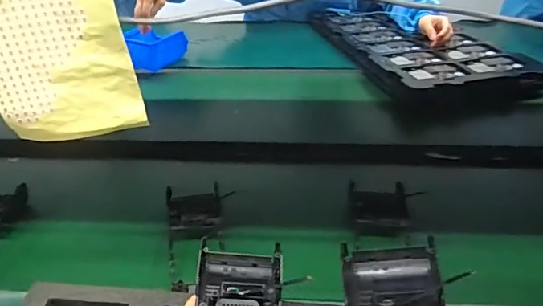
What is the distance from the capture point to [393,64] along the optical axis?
3.253 feet

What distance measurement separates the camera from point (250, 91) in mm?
1028

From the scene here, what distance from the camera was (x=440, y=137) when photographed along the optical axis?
0.928 meters

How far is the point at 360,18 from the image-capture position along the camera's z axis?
4.283 feet

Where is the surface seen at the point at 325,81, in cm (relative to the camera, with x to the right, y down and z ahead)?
(12.0, -15.9, 103.7)

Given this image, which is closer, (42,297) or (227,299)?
(227,299)

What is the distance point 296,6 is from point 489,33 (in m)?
0.537

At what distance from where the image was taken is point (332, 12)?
4.344 ft

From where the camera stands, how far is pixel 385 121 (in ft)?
3.145

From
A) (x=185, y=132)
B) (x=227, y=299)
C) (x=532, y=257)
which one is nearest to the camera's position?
(x=227, y=299)

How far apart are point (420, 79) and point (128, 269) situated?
66.7 centimetres

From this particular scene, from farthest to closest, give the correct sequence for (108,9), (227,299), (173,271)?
(173,271)
(227,299)
(108,9)

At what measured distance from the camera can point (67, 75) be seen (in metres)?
0.386

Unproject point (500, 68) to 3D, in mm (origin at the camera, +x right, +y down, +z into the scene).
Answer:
(477, -177, 991)

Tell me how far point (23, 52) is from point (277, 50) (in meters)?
1.049

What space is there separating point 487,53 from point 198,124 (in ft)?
2.228

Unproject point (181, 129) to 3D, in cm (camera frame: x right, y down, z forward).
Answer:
(-19.8, -5.1, 100.6)

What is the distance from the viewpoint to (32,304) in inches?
17.35

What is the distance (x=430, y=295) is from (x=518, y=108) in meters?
0.749

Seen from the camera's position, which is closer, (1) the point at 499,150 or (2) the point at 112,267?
(2) the point at 112,267

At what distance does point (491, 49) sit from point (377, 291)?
2.985ft

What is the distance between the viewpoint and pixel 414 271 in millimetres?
401
